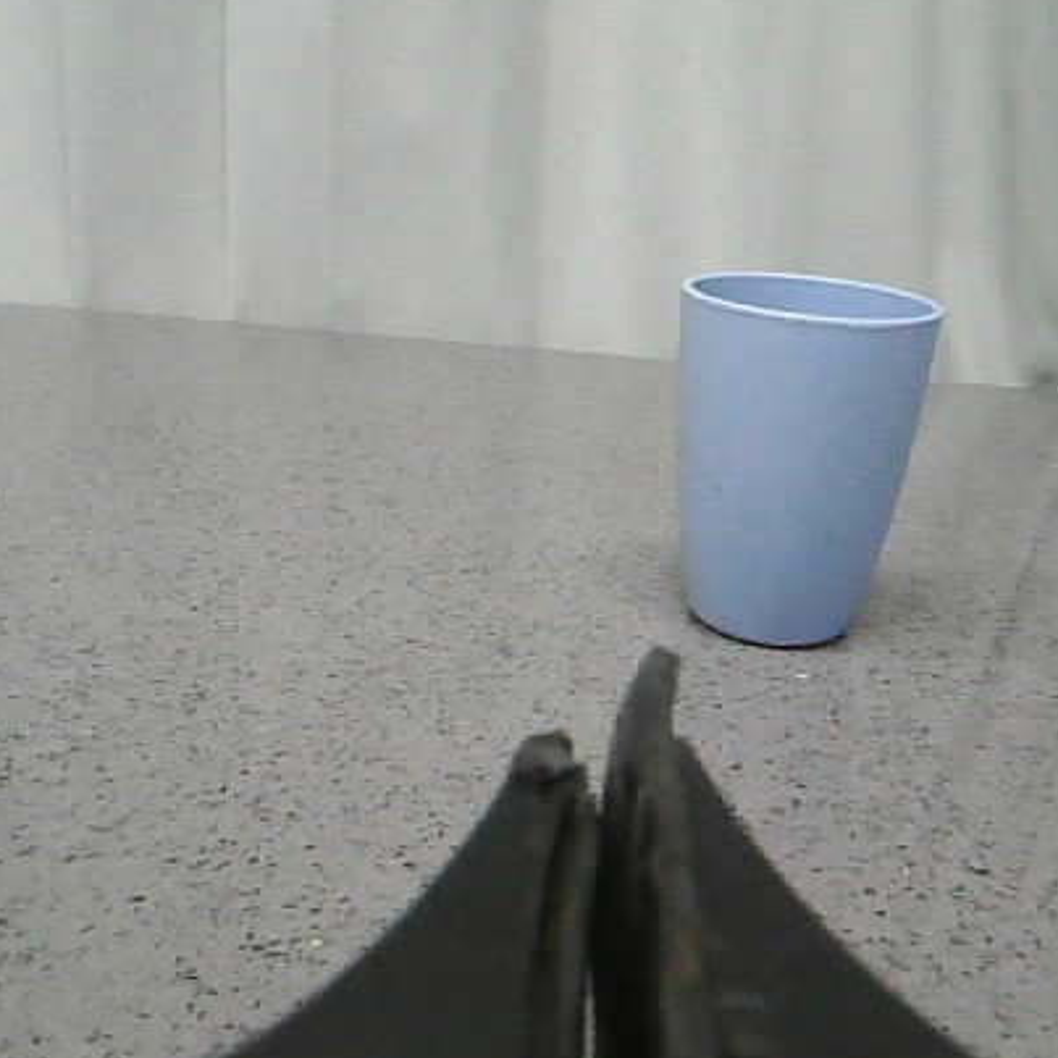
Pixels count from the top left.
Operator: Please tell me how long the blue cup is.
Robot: Based on the photo, the length of the blue cup is estimated at 12 cm.
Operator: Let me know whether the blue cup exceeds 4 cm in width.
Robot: Yes
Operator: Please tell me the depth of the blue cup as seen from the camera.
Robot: Looking through the camera, the blue cup is about 36 cm away.
